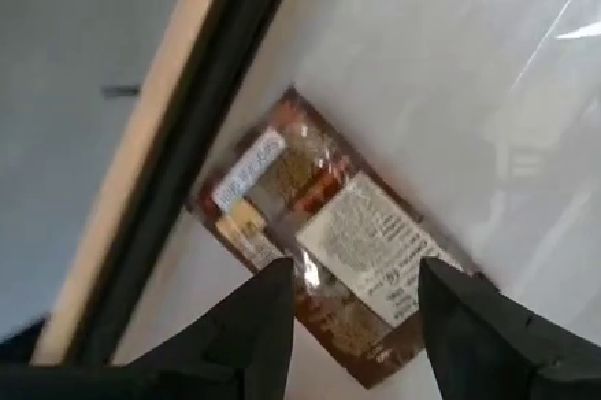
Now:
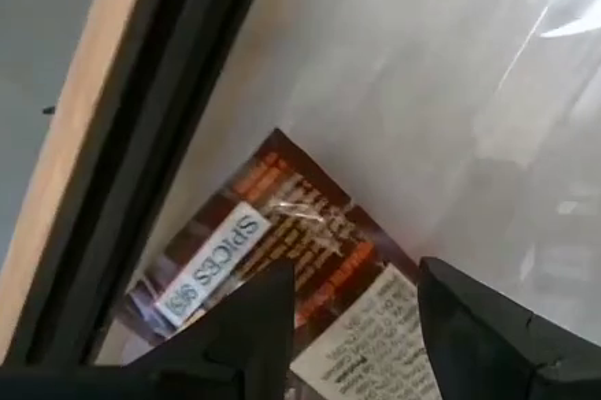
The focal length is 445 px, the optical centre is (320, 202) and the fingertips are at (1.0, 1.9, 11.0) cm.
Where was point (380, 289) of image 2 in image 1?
[353, 187]
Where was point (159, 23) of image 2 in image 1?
[222, 25]
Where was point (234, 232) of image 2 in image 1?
[264, 148]
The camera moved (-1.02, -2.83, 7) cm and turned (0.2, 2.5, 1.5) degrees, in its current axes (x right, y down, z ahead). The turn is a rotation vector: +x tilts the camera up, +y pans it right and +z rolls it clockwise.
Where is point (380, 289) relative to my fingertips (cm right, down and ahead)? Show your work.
Match in image 1: (353, 187)
Lens distortion: small
Without the rotation = (353, 187) rotated by (-0.2, -2.5, -1.5) degrees = (333, 188)
Shift in y = 188 - 289 = -101 px
Pixels from centre = 188 - 202 = -14 px
Depth = (focal length * move down - pixels from centre * move ahead) / shift = (445 * (-2.83) - (-14) * 7) / (-101) = (-1259.35 - (-98)) / (-101) = -1161.35 / (-101) = 11.5 cm
Right of the camera = (x - centre x) * depth / focal length = (380 - 320) * 11.5 / 445 = 1.6 cm
Down from the camera = (y - centre y) * depth / focal length = (289 - 202) * 11.5 / 445 = 2.2 cm
From the fingertips = (right, down, depth) - fingertips = (1.6, 2.2, 11.5) - (1.0, 1.9, 11.0) = (0.6, 0.3, 0.5) cm
Between the fingers? yes
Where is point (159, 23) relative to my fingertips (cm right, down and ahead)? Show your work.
Match in image 1: (222, 25)
Lens distortion: small
Without the rotation = (222, 25) rotated by (-0.2, -2.5, -1.5) degrees = (197, 28)
Shift in x = 197 - 159 = 38 px
Pixels from centre = 197 - 320 = -123 px
Depth = (focal length * move right - pixels from centre * move ahead) / shift = (445 * (-1.02) - (-123) * 7) / 38 = (-453.9 - (-861)) / 38 = 407.1 / 38 = 10.7 cm
Right of the camera = (x - centre x) * depth / focal length = (159 - 320) * 10.7 / 445 = -3.9 cm
Down from the camera = (y - centre y) * depth / focal length = (23 - 202) * 10.7 / 445 = -4.3 cm
From the fingertips = (right, down, depth) - fingertips = (-3.9, -4.3, 10.7) - (1.0, 1.9, 11.0) = (-4.9, -6.2, -0.3) cm
Between the fingers? no
